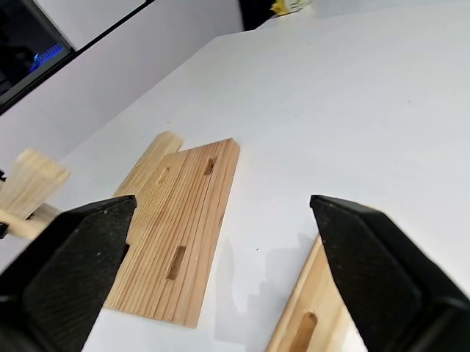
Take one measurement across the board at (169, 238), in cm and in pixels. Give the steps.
Real size ≈ 23.4 cm
Endpoints: (150, 317), (191, 148)
Apparent size = √((191 − 150)² + (317 − 148)²) = 174 px
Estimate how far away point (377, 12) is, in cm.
38.4
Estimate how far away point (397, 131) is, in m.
0.218
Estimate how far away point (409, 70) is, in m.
0.262
